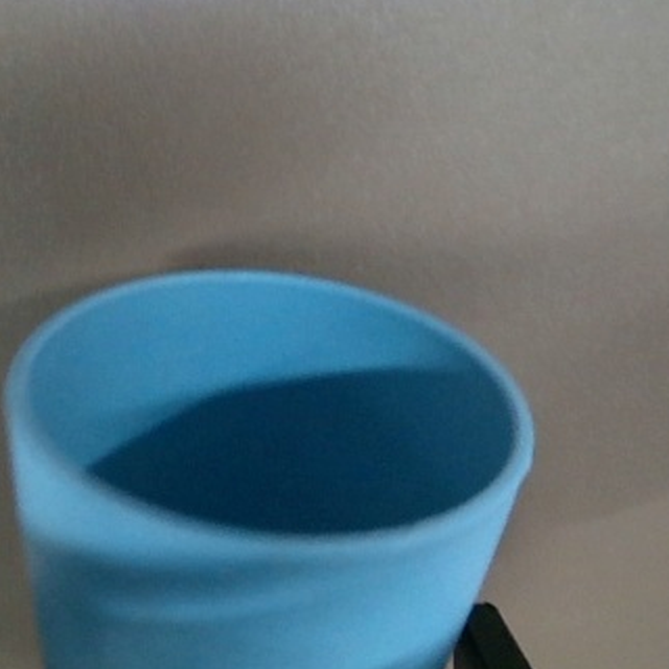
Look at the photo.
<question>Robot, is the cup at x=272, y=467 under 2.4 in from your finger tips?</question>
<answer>Yes.</answer>
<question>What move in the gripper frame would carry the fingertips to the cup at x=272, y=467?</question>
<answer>0.4 in to the right, 1.2 in up, 0.2 in forward.</answer>
